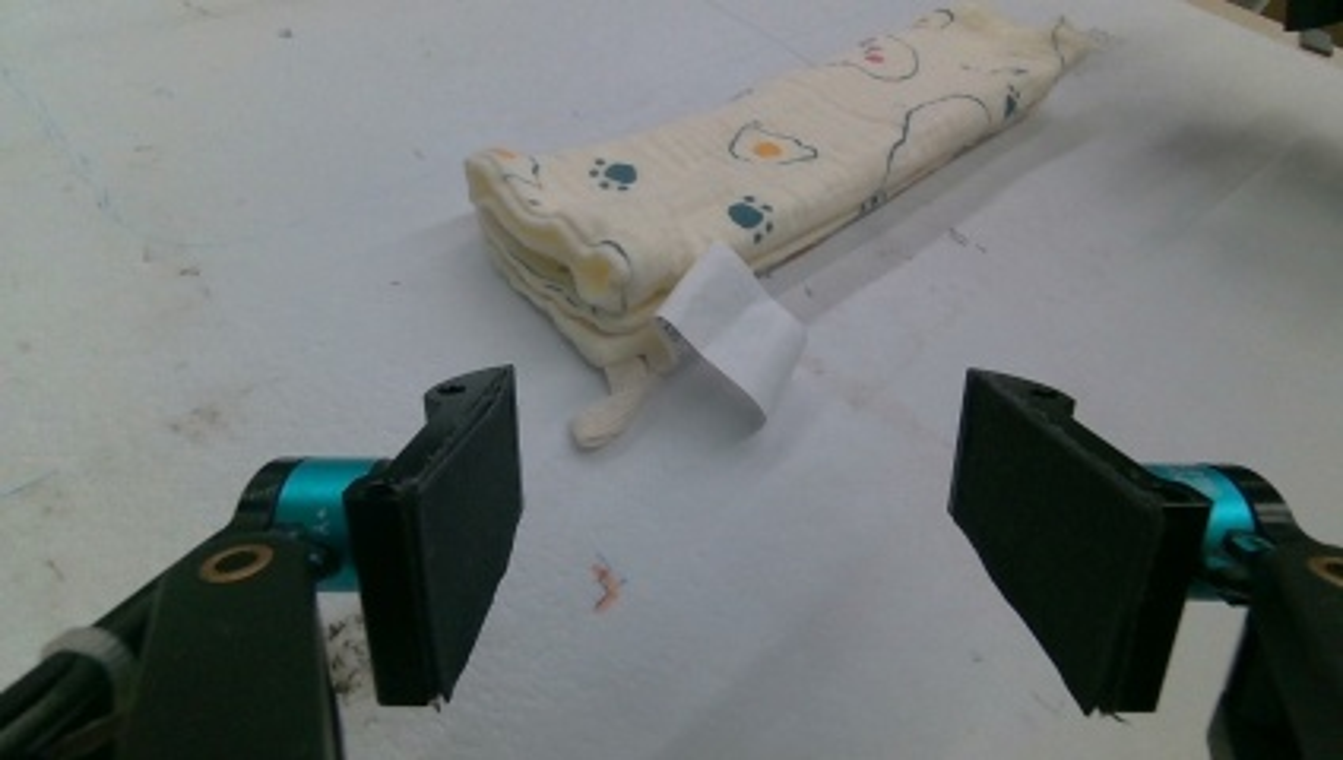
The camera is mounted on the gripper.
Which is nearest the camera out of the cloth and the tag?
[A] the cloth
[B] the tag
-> [B]
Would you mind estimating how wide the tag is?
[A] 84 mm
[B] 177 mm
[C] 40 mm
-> [C]
